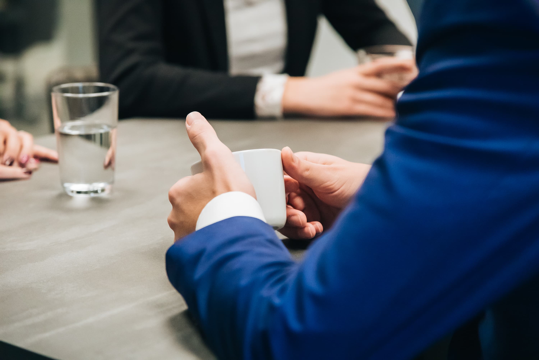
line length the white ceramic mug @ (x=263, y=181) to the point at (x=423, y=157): 215 mm.
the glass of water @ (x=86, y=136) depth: 941 mm.
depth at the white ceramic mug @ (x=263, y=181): 748 mm.
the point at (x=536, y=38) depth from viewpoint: 548 mm.
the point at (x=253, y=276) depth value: 612 mm.
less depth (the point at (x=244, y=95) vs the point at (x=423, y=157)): The point at (x=423, y=157).
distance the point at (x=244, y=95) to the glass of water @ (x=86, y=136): 504 mm.
